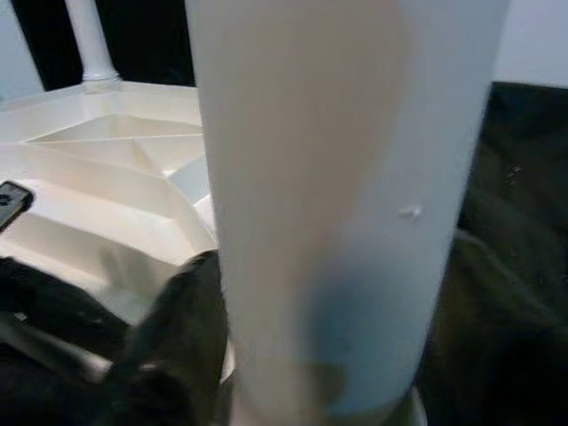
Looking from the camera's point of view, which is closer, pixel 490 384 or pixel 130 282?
pixel 490 384

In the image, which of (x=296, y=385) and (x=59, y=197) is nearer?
(x=296, y=385)

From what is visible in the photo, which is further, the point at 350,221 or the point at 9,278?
the point at 9,278

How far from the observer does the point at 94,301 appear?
0.14 metres

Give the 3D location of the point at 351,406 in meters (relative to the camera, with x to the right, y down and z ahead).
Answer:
(0.011, 0.034, 0.061)

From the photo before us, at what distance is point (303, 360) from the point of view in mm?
58

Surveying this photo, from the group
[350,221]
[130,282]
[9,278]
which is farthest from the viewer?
[130,282]

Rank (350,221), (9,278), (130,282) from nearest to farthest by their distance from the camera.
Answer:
(350,221) → (9,278) → (130,282)

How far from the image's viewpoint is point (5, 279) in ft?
0.41

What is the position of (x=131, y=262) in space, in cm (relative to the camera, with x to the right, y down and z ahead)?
(-8.7, 3.0, 20.2)

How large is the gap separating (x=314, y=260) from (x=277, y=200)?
0.034 ft

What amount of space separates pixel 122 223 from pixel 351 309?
22.2 cm

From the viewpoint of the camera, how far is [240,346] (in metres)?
0.07

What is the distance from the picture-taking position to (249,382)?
6.6 centimetres

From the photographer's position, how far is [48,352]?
12.9 cm

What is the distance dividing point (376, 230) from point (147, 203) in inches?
9.20

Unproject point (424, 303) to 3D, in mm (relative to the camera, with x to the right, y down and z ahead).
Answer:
(24, 16, 61)

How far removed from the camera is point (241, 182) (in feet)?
0.17

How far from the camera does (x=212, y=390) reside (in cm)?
6.6

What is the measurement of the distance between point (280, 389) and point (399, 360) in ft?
0.07

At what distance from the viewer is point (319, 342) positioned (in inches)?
2.22
